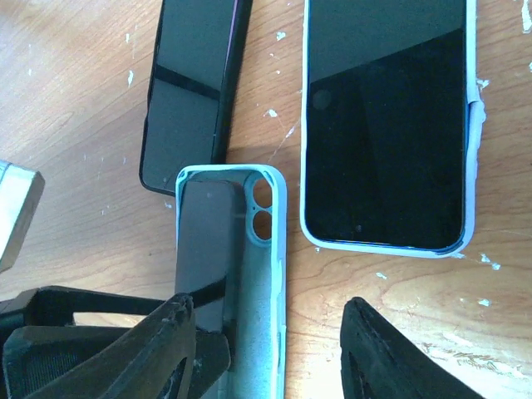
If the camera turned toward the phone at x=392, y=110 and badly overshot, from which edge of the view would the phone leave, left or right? left
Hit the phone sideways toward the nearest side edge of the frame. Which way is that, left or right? right
